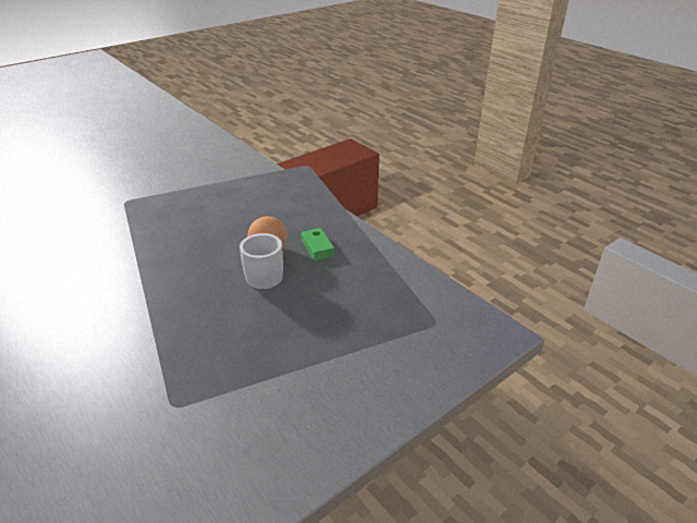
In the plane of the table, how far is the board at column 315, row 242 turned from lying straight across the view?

67 degrees

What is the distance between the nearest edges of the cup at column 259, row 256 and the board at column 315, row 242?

6 centimeters

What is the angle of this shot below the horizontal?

37 degrees

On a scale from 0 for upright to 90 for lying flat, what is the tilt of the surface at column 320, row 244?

89 degrees

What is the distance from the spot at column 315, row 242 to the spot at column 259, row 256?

14 centimeters

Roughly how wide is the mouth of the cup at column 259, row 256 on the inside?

6 centimeters

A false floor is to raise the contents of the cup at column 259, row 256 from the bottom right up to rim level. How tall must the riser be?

6 centimeters

